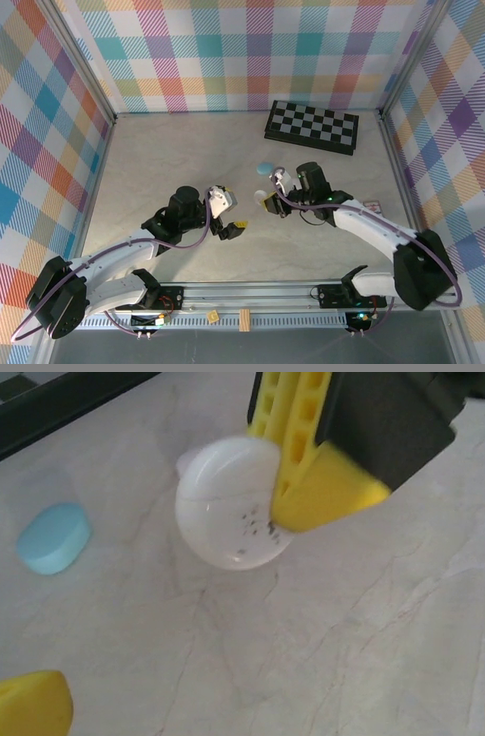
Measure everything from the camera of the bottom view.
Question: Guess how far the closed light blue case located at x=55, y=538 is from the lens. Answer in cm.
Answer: 30.7 centimeters

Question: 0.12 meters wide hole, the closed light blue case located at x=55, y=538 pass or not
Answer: yes

